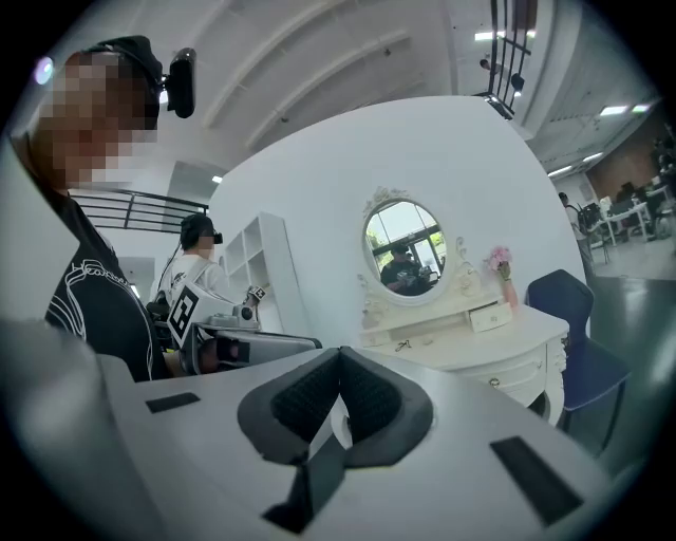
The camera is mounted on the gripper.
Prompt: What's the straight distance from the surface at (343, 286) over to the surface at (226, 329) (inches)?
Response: 37.0 inches.

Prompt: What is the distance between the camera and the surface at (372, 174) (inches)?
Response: 38.6 inches.

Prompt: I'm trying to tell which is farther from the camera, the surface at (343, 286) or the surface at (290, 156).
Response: The surface at (290, 156).

